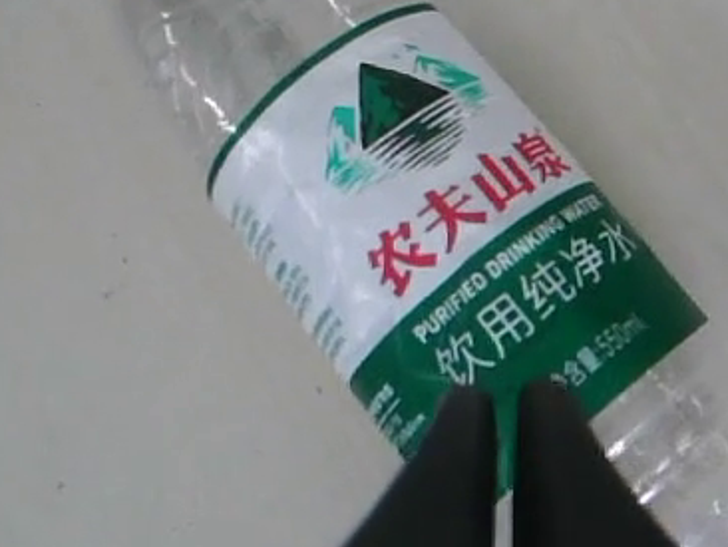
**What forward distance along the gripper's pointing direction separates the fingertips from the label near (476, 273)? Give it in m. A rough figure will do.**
Approx. 0.07 metres

